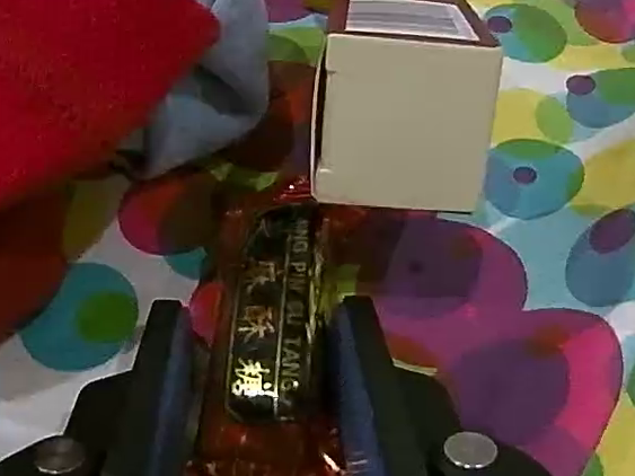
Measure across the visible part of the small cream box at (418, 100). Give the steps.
Physical span ≈ 2.8 cm
Edges: (316, 86), (494, 111)
Span in pixels = √((494 − 316)² + (111 − 86)²) = 180 px
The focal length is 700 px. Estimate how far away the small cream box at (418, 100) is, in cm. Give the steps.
Depth = focal length × physical span / span in pixels = 700 × 2.8 / 180 = 10.9 cm
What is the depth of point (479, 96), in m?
0.103
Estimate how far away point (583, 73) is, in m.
0.170
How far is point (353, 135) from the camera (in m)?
0.108
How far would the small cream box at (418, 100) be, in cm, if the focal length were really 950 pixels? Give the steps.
Depth = focal length × physical span / span in pixels = 950 × 2.8 / 180 = 14.8 cm
